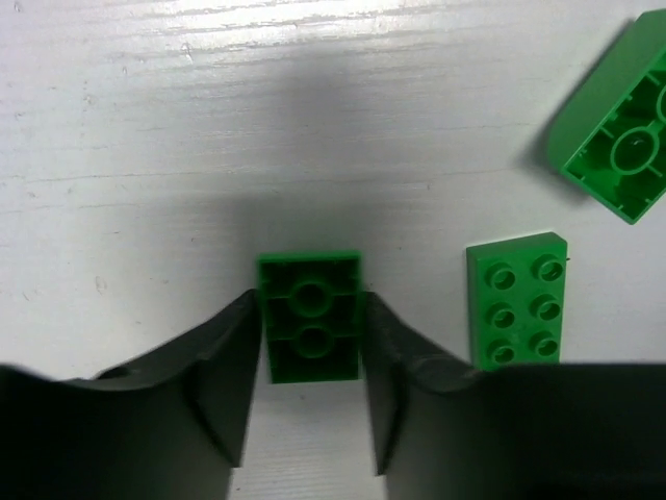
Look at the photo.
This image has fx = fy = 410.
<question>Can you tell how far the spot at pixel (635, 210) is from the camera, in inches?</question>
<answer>Approximately 4.7 inches</answer>
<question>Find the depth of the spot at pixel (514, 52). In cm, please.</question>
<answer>Approximately 11.9 centimeters</answer>
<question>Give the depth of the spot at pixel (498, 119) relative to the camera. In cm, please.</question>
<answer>Approximately 12.7 centimeters</answer>
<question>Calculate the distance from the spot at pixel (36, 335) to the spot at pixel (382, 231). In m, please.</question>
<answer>Approximately 0.137 meters</answer>
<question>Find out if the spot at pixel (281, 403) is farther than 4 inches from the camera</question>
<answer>Yes</answer>
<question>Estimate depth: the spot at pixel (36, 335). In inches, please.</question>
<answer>Approximately 6.1 inches</answer>
